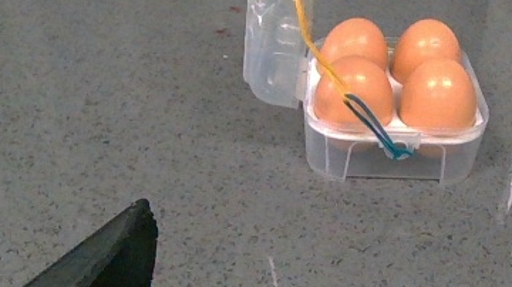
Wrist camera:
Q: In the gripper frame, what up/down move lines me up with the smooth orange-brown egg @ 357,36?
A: down by 6.0 centimeters
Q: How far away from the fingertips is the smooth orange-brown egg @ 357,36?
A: 23.0 centimeters
